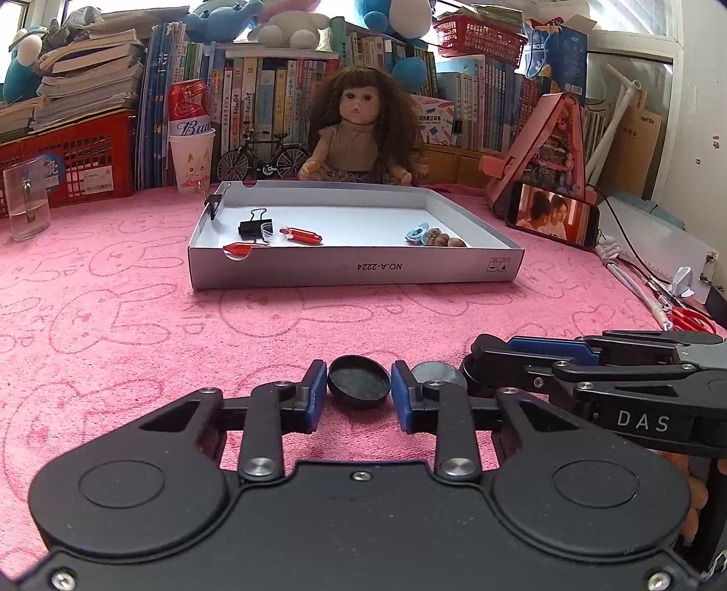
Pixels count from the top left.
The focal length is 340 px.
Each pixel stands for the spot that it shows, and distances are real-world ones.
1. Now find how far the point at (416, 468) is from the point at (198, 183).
53.2 centimeters.
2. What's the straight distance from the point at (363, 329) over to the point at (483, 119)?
65.1 centimeters.
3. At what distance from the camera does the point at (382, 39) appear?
55.3 centimeters.
